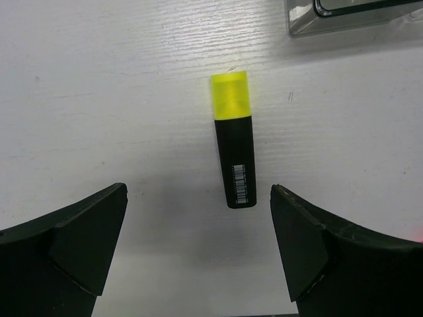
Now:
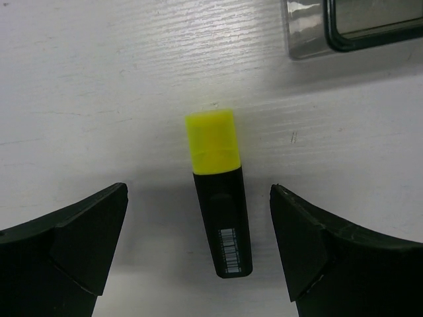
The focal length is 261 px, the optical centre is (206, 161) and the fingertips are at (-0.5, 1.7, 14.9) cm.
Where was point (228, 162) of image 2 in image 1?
[242, 110]
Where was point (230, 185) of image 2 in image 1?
[242, 128]
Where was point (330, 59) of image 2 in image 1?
[318, 37]
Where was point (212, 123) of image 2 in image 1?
[231, 80]
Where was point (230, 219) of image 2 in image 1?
[241, 156]
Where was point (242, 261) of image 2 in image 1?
[249, 193]
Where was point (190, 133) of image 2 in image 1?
[214, 88]
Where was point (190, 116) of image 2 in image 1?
[214, 75]
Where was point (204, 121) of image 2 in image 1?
[226, 78]
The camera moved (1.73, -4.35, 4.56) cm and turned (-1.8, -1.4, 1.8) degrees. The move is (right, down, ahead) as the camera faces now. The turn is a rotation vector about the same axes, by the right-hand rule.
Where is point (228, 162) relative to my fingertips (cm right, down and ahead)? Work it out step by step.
In image 1: (242, 110)
Lens distortion: small
Corrected for the turn = (242, 110) rotated by (1.8, 1.4, -1.8) degrees = (247, 100)
Shift in y = 100 − 162 = -62 px
Pixels from centre = 100 − 161 = -61 px
Depth = (focal length × move down − pixels from centre × move ahead) / shift = (261 × (-4.35) − (-61) × 4.56) / (-62) = (-1135.35 − (-278.16)) / (-62) = -857.19 / (-62) = 13.8 cm
Right of the camera = (x − centre x) × depth / focal length = (228 − 206) × 13.8 / 261 = 1.2 cm
Down from the camera = (y − centre y) × depth / focal length = (162 − 161) × 13.8 / 261 = 0.1 cm
From the fingertips = (right, down, depth) − fingertips = (1.2, 0.1, 13.8) − (-0.5, 1.7, 14.9) = (1.7, -1.6, -1.1) cm
Between the fingers? no
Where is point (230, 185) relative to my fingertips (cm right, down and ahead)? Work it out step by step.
In image 1: (242, 128)
Lens distortion: small
Corrected for the turn = (242, 128) rotated by (1.8, 1.4, -1.8) degrees = (248, 118)
Shift in y = 118 − 185 = -67 px
Pixels from centre = 118 − 161 = -43 px
Depth = (focal length × move down − pixels from centre × move ahead) / shift = (261 × (-4.35) − (-43) × 4.56) / (-67) = (-1135.35 − (-196.08)) / (-67) = -939.27 / (-67) = 14.0 cm
Right of the camera = (x − centre x) × depth / focal length = (230 − 206) × 14.0 / 261 = 1.3 cm
Down from the camera = (y − centre y) × depth / focal length = (185 − 161) × 14.0 / 261 = 1.3 cm
From the fingertips = (right, down, depth) − fingertips = (1.3, 1.3, 14.0) − (-0.5, 1.7, 14.9) = (1.8, -0.4, -0.9) cm
Between the fingers? yes
